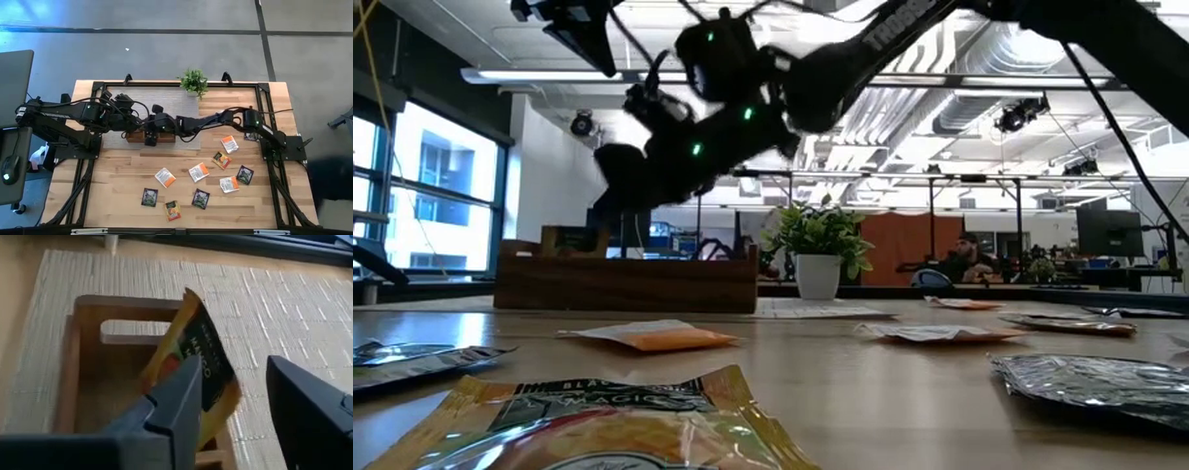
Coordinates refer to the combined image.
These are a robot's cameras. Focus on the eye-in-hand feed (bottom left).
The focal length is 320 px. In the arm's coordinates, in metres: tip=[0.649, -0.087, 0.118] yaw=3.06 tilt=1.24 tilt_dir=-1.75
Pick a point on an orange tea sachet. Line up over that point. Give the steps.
Orange tea sachet: at (194, 357)
Going straight down, the gripper lands at: (212, 422)
Gap right in the image ≈ -0.017 m
Gap up in the image ≈ -0.001 m
Image right, in the arm's axes = (cos(yaw), sin(yaw)) = (cos(3.06), sin(3.06)) = (-0.997, 0.082)
Image up, in the arm's axes = (-sin(yaw), cos(yaw)) = (-0.082, -0.997)
Move = gap right · image right + gap up · image up = -0.017 · (-0.997, 0.082) + (-0.001) · (-0.082, -0.997) = (0.017, 0.000) m
Goal = tip + move = (0.649, -0.087) + (0.017, 0.000) = (0.666, -0.087) m
Distance to move = √(0.017² + 0.000²) = 0.017 m
Lined up before the move (within 0.02 m)? 0.017 < 0.02, so yes
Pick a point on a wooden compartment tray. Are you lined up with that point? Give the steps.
Wooden compartment tray: at (87, 347)
Going straight down, the gripper lands at: (212, 422)
Gap right in the image ≈ -0.066 m
Gap up in the image ≈ 0.057 m
Image right, in the arm's axes = (cos(yaw), sin(yaw)) = (cos(3.06), sin(3.06)) = (-0.997, 0.082)
Image up, in the arm's axes = (-sin(yaw), cos(yaw)) = (-0.082, -0.997)
Move = gap right · image right + gap up · image up = -0.066 · (-0.997, 0.082) + 0.057 · (-0.082, -0.997) = (0.061, -0.062) m
Goal = tip + move = (0.649, -0.087) + (0.061, -0.062) = (0.710, -0.149) m
Distance to move = √(0.061² + (-0.062)²) = 0.087 m
Lined up (within 0.02 m)? 0.087 ≥ 0.02, so no
